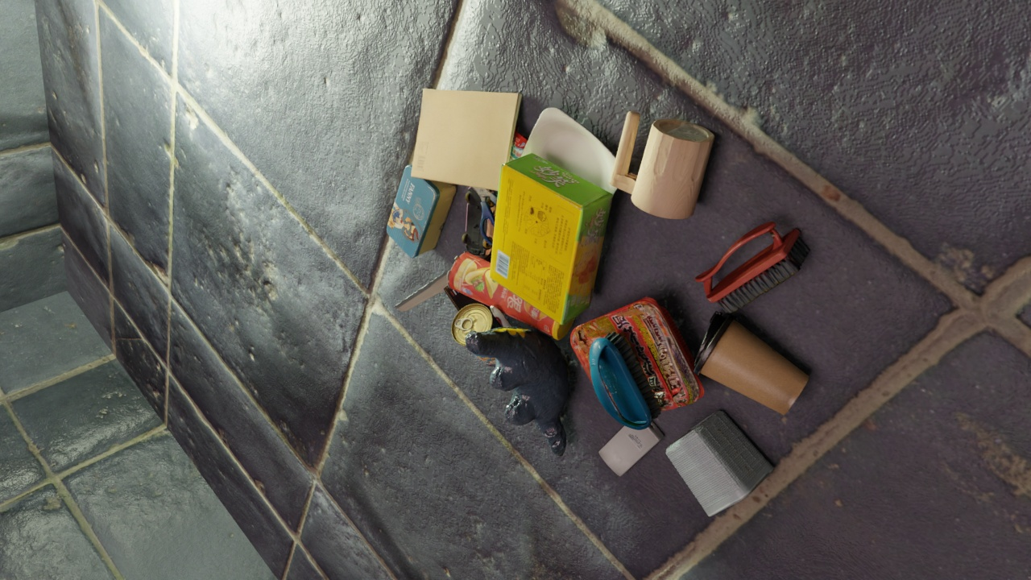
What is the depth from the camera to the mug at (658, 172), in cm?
95.0
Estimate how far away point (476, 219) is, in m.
1.23
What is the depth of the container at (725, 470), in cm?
106.0
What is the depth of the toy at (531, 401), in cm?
121.5
